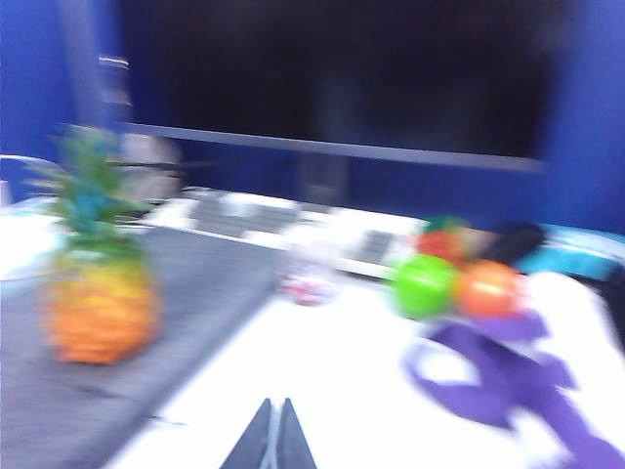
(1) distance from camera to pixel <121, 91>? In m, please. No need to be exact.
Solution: 0.69
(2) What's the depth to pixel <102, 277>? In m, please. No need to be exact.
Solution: 0.40
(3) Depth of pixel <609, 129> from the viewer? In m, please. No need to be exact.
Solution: 0.62
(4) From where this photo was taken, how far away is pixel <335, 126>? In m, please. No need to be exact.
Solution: 0.61
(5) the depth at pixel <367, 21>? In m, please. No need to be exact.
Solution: 0.55
